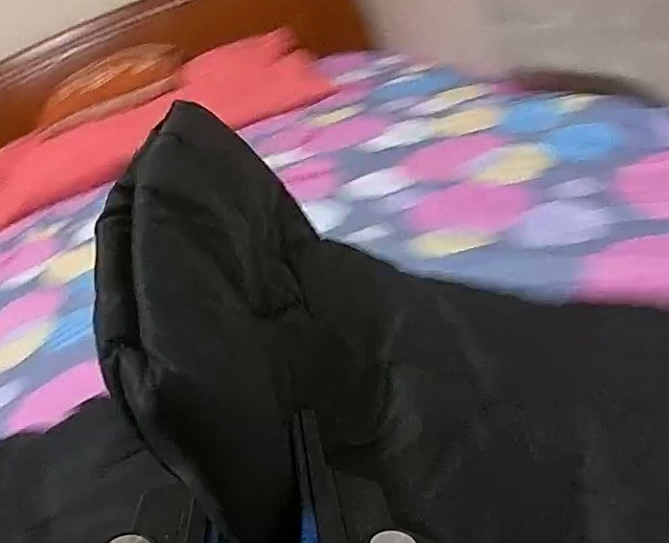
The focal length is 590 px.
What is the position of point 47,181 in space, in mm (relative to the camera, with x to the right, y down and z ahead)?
(-625, -204, 1172)

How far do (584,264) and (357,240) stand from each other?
0.220m

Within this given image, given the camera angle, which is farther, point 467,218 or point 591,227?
point 467,218

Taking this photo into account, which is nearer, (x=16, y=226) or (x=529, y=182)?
(x=529, y=182)

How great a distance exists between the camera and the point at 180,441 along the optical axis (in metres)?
0.090

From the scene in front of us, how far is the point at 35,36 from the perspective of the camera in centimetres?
148.3

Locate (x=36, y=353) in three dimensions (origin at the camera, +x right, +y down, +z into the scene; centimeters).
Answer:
(-31.1, 8.6, 55.8)

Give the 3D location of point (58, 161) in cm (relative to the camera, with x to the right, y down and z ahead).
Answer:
(-60.7, -25.1, 119.0)

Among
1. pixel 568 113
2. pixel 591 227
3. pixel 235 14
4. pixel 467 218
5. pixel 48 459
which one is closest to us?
pixel 48 459

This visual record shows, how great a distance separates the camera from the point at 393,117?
92.8cm

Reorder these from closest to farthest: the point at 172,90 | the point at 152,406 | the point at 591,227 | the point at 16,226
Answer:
the point at 152,406, the point at 591,227, the point at 16,226, the point at 172,90

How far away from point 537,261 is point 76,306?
1.635 ft

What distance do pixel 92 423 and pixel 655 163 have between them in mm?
546

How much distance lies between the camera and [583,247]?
17.23 inches

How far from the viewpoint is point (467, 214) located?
0.550 metres

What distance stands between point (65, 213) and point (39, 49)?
0.748 metres

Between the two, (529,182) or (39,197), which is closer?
(529,182)

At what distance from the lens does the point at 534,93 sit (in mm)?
809

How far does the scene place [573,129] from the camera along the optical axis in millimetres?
642

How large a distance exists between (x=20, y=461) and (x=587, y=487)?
1.154 feet

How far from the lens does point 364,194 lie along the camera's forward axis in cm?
66.5

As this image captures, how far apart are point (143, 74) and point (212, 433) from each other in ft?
4.300

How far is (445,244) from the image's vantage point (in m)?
0.509
